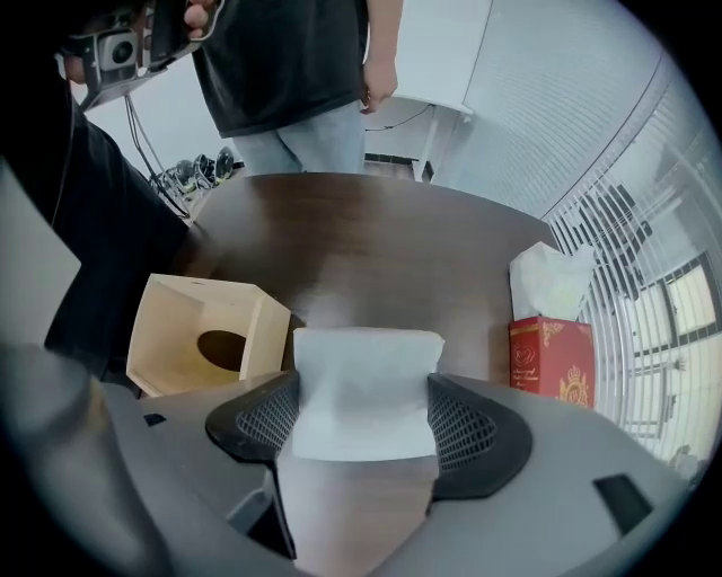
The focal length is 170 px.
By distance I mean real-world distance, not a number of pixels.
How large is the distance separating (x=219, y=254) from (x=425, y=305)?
0.304 m

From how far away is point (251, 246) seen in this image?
219 mm

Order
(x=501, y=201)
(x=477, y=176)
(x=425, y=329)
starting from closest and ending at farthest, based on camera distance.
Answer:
(x=425, y=329)
(x=501, y=201)
(x=477, y=176)

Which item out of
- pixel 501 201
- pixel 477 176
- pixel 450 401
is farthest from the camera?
pixel 477 176

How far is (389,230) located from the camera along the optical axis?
23.1 cm

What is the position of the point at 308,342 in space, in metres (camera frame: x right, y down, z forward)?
(-0.031, 0.031, 0.095)

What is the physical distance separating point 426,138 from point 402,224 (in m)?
1.630

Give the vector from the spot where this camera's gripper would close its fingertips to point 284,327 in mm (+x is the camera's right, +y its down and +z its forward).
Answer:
(-74, -13, 61)

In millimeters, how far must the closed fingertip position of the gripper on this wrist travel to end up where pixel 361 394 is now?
19

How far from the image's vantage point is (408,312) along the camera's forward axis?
19.0 cm

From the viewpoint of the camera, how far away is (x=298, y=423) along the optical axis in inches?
3.45

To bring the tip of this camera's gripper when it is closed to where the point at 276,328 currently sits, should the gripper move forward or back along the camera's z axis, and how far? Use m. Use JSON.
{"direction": "forward", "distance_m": 0.044}

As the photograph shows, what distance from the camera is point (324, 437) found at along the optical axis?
86 mm

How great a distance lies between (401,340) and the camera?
0.095 meters

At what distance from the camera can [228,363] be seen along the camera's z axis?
161 millimetres

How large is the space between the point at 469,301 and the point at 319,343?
192 millimetres

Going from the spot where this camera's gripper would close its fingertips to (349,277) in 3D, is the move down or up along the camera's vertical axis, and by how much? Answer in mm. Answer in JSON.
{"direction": "up", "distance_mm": 67}

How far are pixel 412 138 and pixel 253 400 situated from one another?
6.128 ft

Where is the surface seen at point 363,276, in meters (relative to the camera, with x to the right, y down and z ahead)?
(0.002, -0.015, 0.205)

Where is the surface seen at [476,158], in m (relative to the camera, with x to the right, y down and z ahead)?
(0.641, -0.731, 0.704)

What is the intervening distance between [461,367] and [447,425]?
126 mm

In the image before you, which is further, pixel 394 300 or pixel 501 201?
pixel 501 201

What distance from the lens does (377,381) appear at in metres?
0.092

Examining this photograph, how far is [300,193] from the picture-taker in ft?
0.848

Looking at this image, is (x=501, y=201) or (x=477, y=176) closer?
(x=501, y=201)

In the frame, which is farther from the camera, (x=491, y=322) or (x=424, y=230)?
(x=424, y=230)

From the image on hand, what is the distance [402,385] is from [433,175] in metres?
1.764
